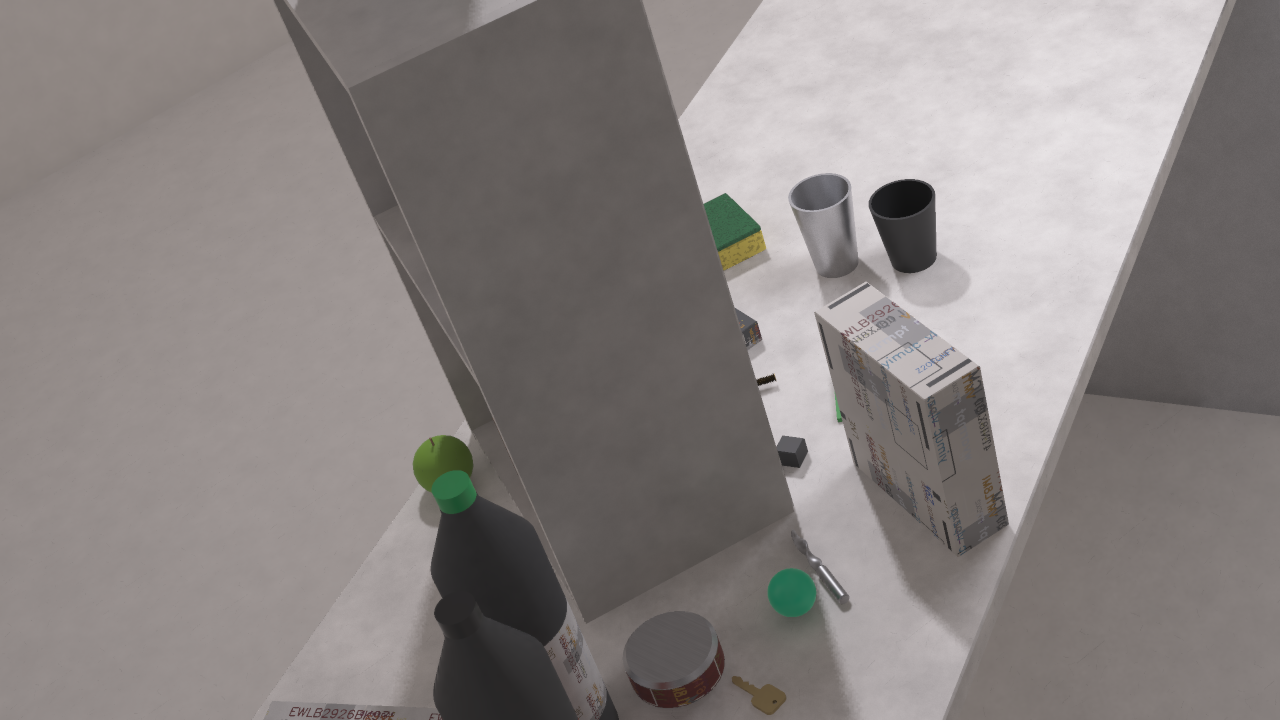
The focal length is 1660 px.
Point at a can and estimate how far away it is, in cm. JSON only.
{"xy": [674, 659], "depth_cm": 141.9}
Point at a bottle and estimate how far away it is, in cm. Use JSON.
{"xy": [513, 585], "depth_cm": 126.0}
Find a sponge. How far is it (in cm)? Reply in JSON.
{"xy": [733, 231], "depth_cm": 186.2}
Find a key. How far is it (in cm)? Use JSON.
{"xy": [762, 695], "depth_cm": 140.5}
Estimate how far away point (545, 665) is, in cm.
118.3
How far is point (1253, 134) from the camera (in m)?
2.41
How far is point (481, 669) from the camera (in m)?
1.15
